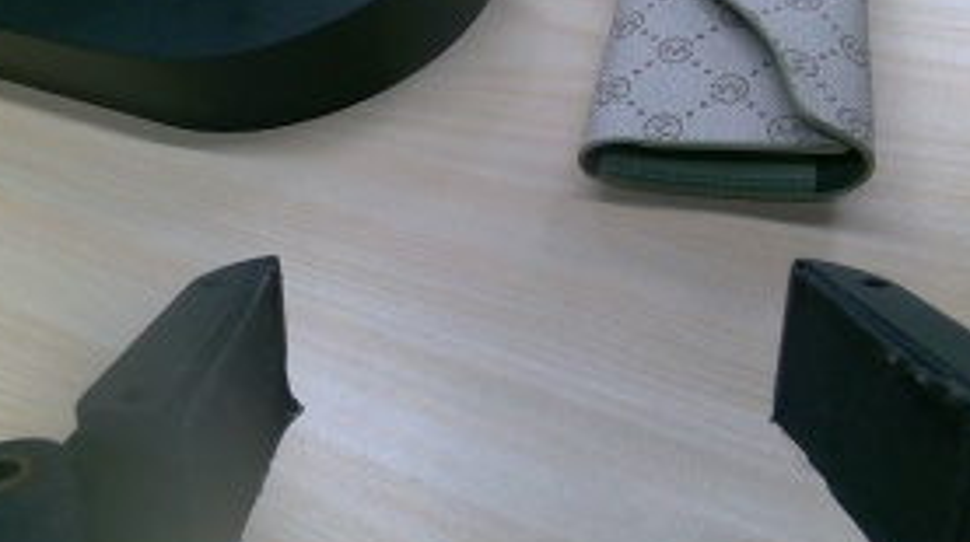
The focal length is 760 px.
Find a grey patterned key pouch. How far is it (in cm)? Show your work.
Position in the image: (730, 113)
Edge pixels: (614, 31), (866, 31)
Span in the image = 866 − 614 = 252 px
Physical span ≈ 5.9 cm
Distance = focal length × physical span / span in the image = 760 × 5.9 / 252 = 17.8 cm
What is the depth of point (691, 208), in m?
0.185
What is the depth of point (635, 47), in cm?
19.2
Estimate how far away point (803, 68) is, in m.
0.168
